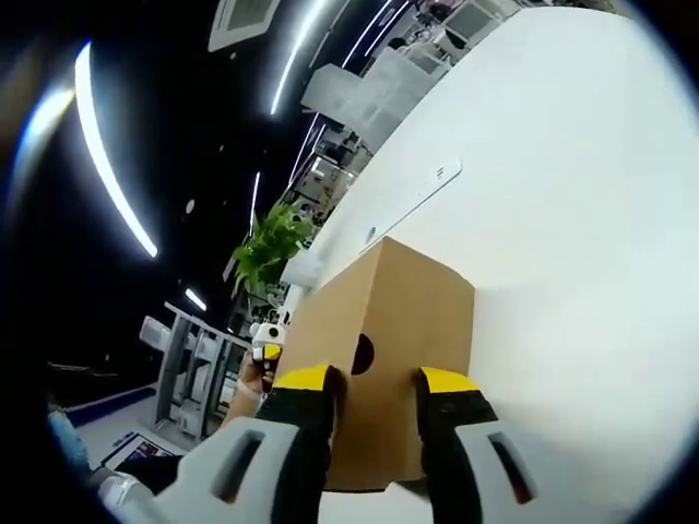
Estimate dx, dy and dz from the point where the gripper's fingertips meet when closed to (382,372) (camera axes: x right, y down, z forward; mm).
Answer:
(-3, -3, -23)

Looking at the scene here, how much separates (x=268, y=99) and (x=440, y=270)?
432.6 cm

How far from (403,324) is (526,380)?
8.8 cm

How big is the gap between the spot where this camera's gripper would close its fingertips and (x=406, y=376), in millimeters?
21

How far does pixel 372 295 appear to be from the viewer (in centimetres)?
11.7

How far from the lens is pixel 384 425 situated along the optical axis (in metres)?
0.09

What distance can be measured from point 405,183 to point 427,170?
75mm

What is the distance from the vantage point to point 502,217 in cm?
17.6

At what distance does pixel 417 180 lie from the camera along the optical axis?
38.9 cm

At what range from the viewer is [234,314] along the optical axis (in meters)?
4.49

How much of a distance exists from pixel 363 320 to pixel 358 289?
0.086ft

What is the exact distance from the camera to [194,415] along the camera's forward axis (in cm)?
237.9

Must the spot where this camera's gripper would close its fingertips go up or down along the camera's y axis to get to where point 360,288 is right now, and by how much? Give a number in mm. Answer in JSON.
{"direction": "up", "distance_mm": 43}

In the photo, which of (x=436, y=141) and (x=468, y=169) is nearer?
(x=468, y=169)

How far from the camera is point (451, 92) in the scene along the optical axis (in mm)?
422

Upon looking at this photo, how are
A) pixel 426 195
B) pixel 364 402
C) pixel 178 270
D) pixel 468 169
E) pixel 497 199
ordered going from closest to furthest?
pixel 364 402, pixel 497 199, pixel 468 169, pixel 426 195, pixel 178 270

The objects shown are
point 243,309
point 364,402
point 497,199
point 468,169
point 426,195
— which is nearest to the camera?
point 364,402

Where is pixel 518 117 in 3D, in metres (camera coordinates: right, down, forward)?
(0.184, -0.180, 0.186)

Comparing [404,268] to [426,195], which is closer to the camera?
[404,268]

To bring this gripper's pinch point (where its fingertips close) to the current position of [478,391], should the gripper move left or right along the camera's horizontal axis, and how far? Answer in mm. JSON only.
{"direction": "right", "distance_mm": 37}

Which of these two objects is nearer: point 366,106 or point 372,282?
point 372,282

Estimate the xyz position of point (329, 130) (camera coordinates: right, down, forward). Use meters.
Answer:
(-0.881, -3.288, 4.795)

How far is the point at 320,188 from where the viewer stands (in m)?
5.71

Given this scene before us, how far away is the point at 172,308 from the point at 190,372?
2.16 metres

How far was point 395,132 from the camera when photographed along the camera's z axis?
30.18 inches

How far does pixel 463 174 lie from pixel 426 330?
22.3 cm

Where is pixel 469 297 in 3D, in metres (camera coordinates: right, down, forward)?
(0.080, 0.024, 0.164)
